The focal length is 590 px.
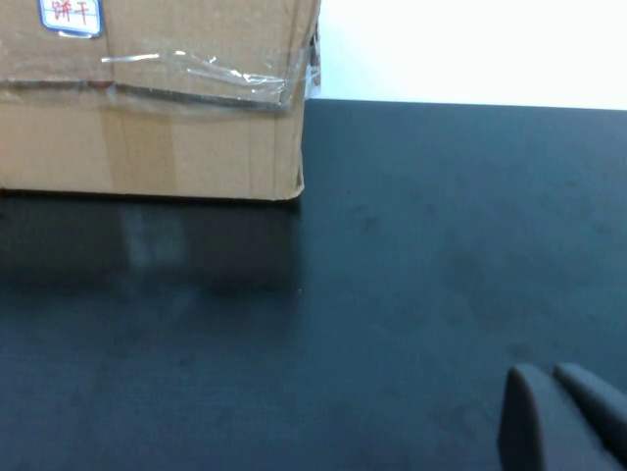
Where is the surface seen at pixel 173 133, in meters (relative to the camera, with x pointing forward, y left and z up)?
(0.424, 0.098, 0.081)

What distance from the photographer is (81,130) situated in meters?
0.420

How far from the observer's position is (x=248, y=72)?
39.1 cm

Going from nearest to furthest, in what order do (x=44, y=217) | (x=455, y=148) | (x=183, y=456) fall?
(x=183, y=456)
(x=44, y=217)
(x=455, y=148)

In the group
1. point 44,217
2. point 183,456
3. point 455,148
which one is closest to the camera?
point 183,456

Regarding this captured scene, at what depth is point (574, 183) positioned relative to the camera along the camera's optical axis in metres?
0.512

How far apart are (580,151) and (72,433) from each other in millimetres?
481

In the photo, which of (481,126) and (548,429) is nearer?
(548,429)

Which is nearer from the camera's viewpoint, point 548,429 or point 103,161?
point 548,429

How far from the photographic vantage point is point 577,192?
500 millimetres

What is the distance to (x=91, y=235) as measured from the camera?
1.364 feet

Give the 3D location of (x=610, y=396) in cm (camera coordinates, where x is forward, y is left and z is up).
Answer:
(9.7, -4.8, -2.4)

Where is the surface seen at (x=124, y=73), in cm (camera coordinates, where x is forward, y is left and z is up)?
(38.9, 12.1, 11.4)

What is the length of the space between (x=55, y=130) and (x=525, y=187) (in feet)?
1.207

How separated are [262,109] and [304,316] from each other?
0.147 m

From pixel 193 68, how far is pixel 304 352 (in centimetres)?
19.6

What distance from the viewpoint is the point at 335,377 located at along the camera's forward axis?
1.108 feet

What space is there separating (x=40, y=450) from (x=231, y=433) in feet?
0.296

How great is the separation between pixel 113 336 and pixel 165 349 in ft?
0.104

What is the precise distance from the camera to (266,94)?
0.403 meters

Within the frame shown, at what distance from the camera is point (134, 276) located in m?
0.384

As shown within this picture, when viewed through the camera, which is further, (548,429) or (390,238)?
(390,238)

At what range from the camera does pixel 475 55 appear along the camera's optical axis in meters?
0.615
